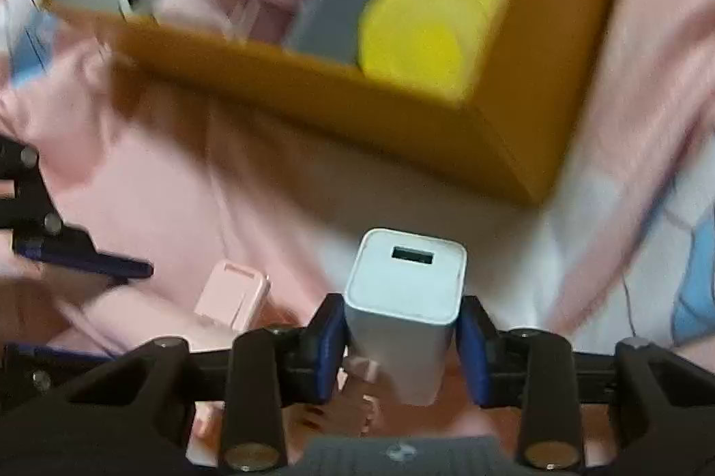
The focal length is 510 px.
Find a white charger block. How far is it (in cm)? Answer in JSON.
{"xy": [406, 284], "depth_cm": 11.8}
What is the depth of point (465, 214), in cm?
21.8
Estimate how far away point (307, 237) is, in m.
0.25
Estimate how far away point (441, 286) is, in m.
0.12
